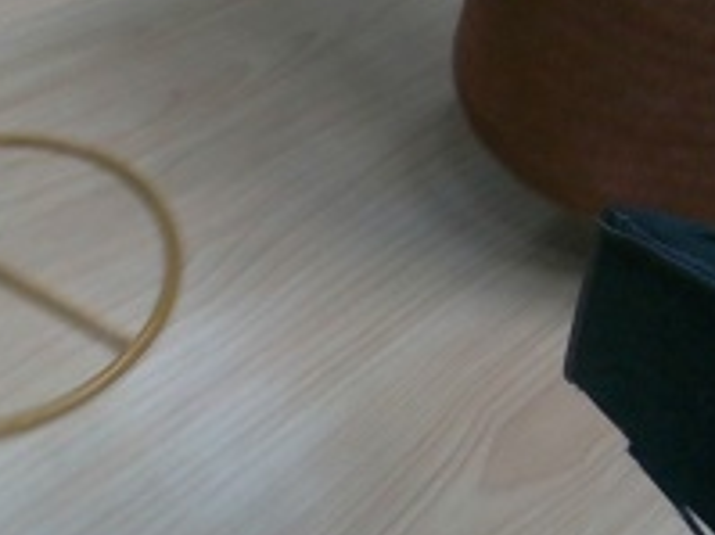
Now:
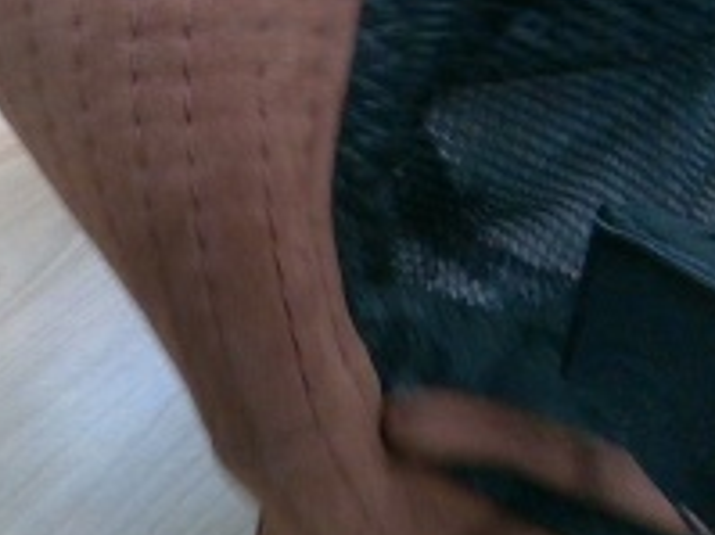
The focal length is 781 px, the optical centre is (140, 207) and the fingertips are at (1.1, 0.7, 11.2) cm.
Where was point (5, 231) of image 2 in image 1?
[254, 40]
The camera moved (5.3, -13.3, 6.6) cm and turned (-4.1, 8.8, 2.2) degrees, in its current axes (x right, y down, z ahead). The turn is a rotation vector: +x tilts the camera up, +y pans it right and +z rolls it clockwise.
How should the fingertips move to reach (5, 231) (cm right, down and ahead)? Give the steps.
Same point in image 1: (254, 40)
Lens distortion: small
Corrected for the turn = (254, 40) rotated by (4.1, -8.8, -2.2) degrees = (127, -20)
Parallax in y = -20 - 231 = -251 px
Pixels from centre = -20 - 207 = -227 px
Depth = (focal length * move down - pixels from centre * move ahead) / parallax = (781 * (-13.3) - (-227) * 6.6) / (-251) = (-10387.3 - (-1498.2)) / (-251) = -8889.1 / (-251) = 35.4 cm
Right of the camera = (x - centre x) * depth / focal length = (5 - 140) * 35.4 / 781 = -6.1 cm
Down from the camera = (y - centre y) * depth / focal length = (231 - 207) * 35.4 / 781 = 1.1 cm
Offset = (right, down, depth) - fingertips = (-6.1, 1.1, 35.4) - (1.1, 0.7, 11.2) = (-7.2, 0.4, 24.2) cm
Between the fingers? no
